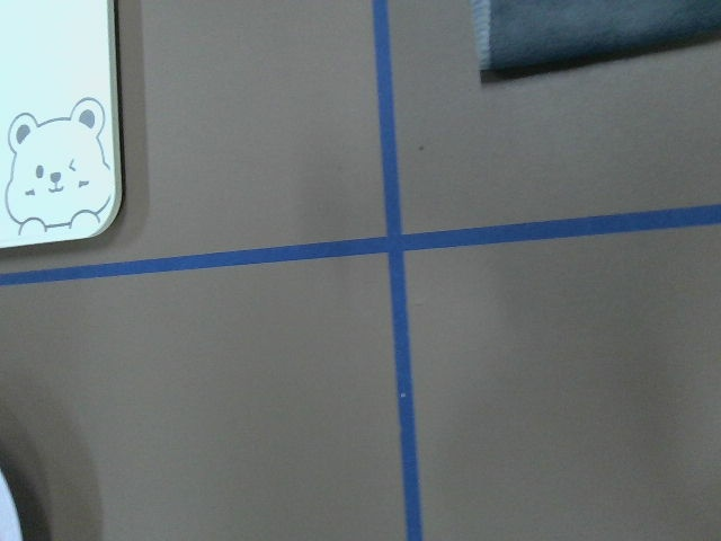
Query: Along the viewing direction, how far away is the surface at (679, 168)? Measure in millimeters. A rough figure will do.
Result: That's 270 mm.
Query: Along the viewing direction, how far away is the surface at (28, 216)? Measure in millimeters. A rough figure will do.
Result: That's 423 mm.
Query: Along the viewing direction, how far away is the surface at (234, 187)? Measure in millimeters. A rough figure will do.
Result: That's 361 mm.
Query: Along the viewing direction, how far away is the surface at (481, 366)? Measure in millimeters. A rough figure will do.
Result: That's 302 mm.
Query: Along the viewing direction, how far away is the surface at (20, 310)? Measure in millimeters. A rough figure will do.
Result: That's 429 mm.
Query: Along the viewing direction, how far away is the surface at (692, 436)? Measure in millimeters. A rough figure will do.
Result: That's 265 mm.
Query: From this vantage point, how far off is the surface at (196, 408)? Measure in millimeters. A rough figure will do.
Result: It's 368 mm away.
